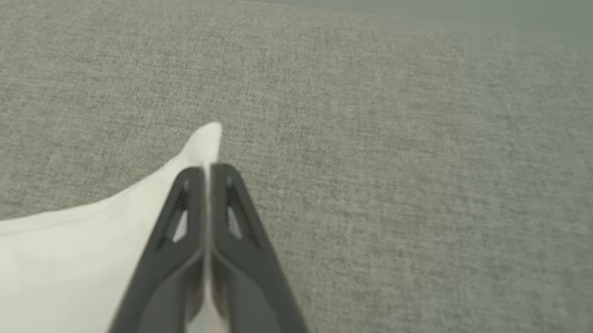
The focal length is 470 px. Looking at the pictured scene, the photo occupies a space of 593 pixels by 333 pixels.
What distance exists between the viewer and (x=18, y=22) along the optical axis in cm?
16.3

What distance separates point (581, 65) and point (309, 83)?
9.6 cm

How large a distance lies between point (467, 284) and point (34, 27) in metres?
0.164

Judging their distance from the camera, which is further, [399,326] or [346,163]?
[346,163]

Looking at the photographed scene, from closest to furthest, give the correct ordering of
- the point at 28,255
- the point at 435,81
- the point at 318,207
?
the point at 28,255
the point at 318,207
the point at 435,81

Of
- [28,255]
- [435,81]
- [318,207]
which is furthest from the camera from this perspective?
[435,81]

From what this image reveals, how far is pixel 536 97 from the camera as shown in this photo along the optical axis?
0.170m

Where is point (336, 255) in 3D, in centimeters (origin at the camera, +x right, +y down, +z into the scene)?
(0.9, 2.2, 12.1)

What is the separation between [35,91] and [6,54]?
0.026 m

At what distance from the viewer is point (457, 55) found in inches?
7.10

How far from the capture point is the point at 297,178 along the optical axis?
0.133 meters

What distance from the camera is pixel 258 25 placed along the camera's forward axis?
180 millimetres

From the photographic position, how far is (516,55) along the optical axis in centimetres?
18.5

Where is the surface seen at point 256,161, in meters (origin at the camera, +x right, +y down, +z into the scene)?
(-0.011, -0.002, 0.135)

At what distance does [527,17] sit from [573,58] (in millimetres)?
371

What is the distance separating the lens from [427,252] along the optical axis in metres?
0.126

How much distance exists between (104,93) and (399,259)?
0.324 ft

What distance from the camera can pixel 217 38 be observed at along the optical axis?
0.171m

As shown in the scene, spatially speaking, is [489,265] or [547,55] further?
[547,55]

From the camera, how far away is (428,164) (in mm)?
144

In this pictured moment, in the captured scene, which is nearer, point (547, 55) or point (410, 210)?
point (410, 210)

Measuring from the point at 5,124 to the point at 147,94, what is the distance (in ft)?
0.147

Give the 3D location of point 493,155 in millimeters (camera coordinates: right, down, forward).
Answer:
(55, -4, 150)
